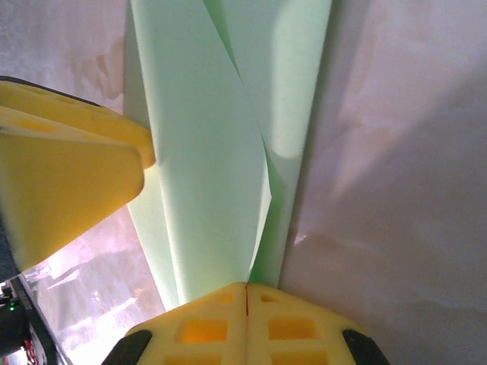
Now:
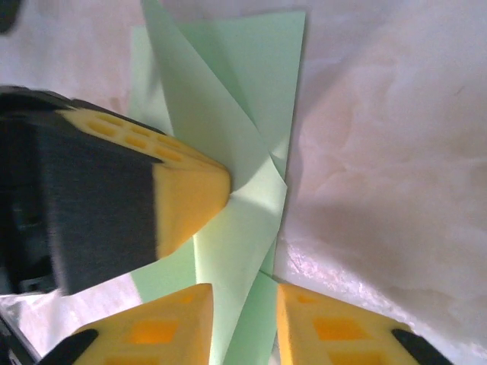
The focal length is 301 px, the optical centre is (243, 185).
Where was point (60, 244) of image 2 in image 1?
out of view
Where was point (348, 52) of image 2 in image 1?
out of view
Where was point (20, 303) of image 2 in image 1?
[38, 282]
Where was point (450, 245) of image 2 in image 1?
out of view
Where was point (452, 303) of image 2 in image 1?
out of view
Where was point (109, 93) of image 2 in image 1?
[97, 50]
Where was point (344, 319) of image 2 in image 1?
on the gripper
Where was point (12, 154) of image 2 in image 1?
out of view
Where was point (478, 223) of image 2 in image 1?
out of view
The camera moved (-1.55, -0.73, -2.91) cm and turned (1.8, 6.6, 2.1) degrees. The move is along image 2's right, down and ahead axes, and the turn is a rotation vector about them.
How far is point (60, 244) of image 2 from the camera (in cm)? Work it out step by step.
Same point in image 1: out of view, so can't triangulate
Depth by eye ~ 9.1 cm
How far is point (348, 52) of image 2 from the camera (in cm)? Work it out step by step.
Same point in image 1: out of view, so can't triangulate
Depth by eye ~ 9.3 cm
